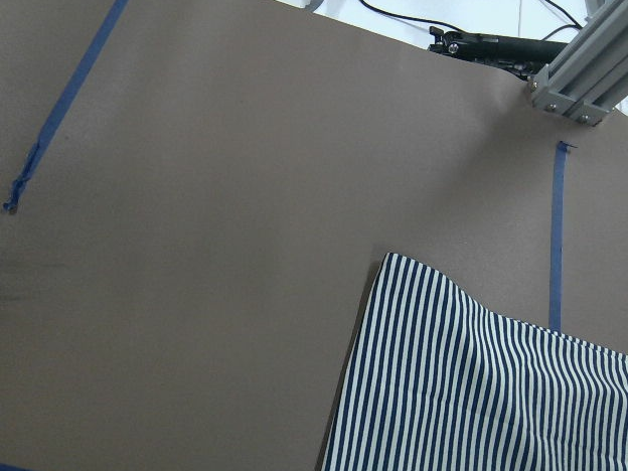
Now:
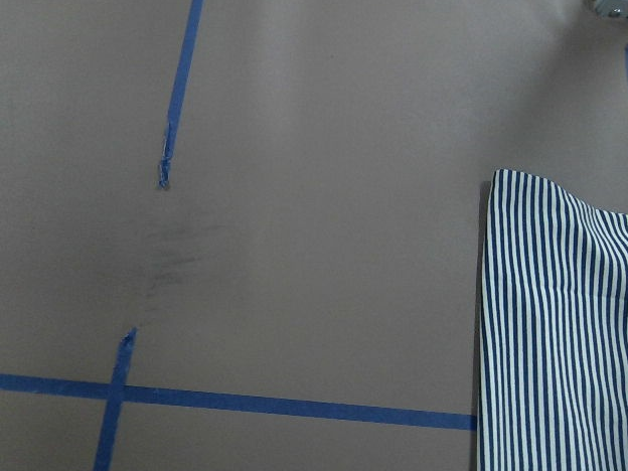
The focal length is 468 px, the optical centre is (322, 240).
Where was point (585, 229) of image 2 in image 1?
[469, 334]
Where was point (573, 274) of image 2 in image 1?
[447, 382]
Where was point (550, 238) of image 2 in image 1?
[429, 337]
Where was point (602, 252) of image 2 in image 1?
[483, 361]
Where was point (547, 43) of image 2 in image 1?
[476, 126]
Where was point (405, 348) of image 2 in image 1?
[237, 440]
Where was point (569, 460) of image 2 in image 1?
out of view
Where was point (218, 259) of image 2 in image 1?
[49, 302]
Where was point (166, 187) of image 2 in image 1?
[12, 211]
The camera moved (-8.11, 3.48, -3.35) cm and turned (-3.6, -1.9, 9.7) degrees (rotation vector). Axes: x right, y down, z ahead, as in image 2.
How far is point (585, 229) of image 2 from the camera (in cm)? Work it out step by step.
Same point in image 1: (469, 334)
Lens distortion: small
With the camera's turn undone = (469, 334) rotated by (3.6, 1.9, -9.7) degrees = (496, 277)
Shift in x = 496 − 585 = -89 px
Pixels from centre = 496 − 322 = 174 px
Depth = (focal length × move right − pixels from centre × move ahead) ÷ shift = (468 × (-8.11) − 174 × (-3.35)) ÷ (-89) = (-3795.48 − (-582.9)) ÷ (-89) = -3212.58 ÷ (-89) = 36.1 cm
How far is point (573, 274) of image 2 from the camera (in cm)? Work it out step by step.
Same point in image 1: (447, 382)
Lens distortion: small
With the camera's turn undone = (447, 382) rotated by (3.6, 1.9, -9.7) degrees = (481, 328)
Shift in x = 481 − 573 = -92 px
Pixels from centre = 481 − 322 = 159 px
Depth = (focal length × move right − pixels from centre × move ahead) ÷ shift = (468 × (-8.11) − 159 × (-3.35)) ÷ (-92) = (-3795.48 − (-532.65)) ÷ (-92) = -3262.83 ÷ (-92) = 35.5 cm
